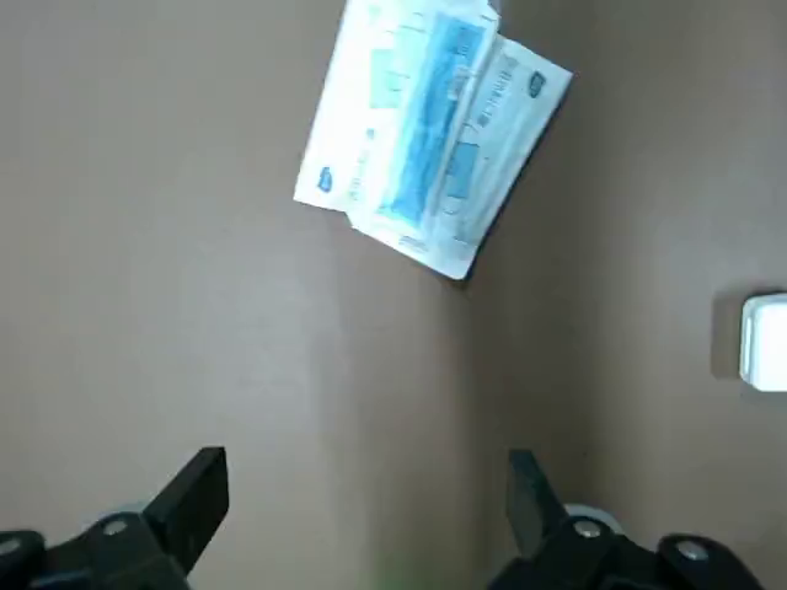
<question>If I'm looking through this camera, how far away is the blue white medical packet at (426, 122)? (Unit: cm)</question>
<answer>around 47.9 cm</answer>
